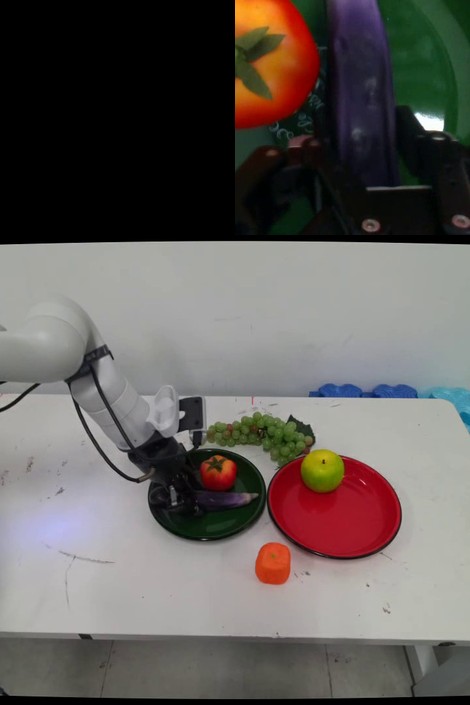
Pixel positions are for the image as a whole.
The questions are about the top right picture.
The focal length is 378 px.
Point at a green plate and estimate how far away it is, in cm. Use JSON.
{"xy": [454, 53], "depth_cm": 21.2}
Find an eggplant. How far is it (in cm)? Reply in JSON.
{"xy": [358, 59], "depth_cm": 17.4}
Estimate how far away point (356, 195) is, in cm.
10.5
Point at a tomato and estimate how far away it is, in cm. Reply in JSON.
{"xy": [241, 62], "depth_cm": 16.8}
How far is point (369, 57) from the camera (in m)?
0.17
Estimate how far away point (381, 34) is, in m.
0.18
